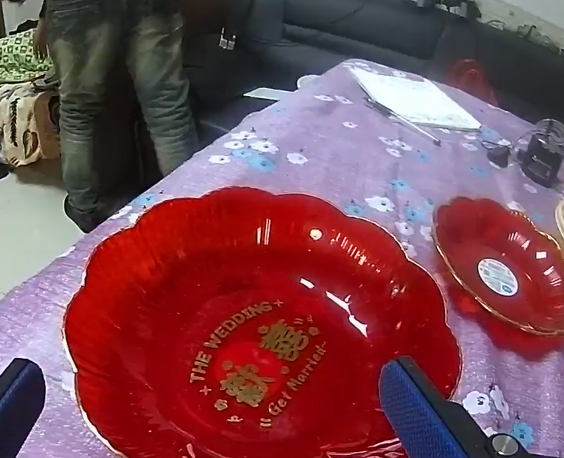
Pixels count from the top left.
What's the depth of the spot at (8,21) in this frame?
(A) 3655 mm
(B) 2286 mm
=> B
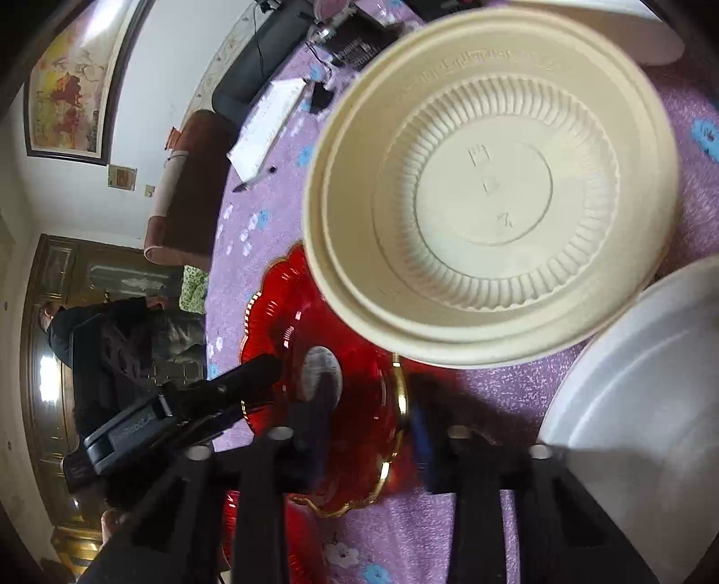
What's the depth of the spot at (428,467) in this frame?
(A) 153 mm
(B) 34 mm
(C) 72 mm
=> C
